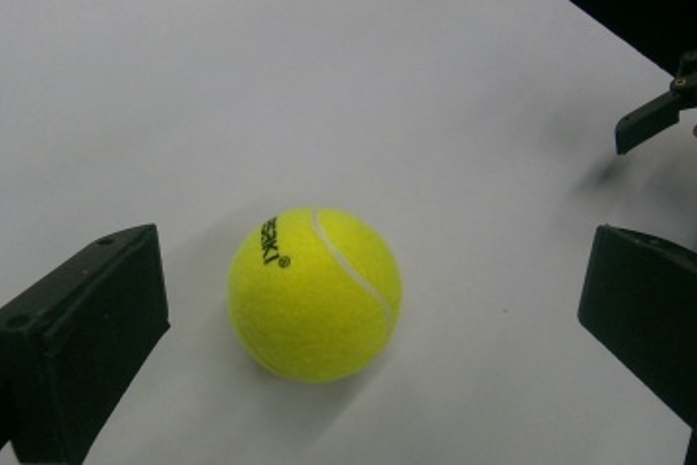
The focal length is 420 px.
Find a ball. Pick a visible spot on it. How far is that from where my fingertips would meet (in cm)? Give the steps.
Where the fingertips would meet: pixel (364, 240), depth ≈ 11.2 cm
Ball: pixel (314, 293), depth ≈ 13.3 cm
Ahead = object depth - fingertip depth = 13.3 - 11.2 = 2.1 cm
Right of the fingertips ≈ -1.4 cm
Down from the fingertips ≈ 1.7 cm
Total distance = √(ahead² + right² + down²) = √(2.1² + (-1.4)² + 1.7²) = 3.0 cm
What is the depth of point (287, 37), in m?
0.28
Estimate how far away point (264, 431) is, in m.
0.17
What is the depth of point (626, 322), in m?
0.08
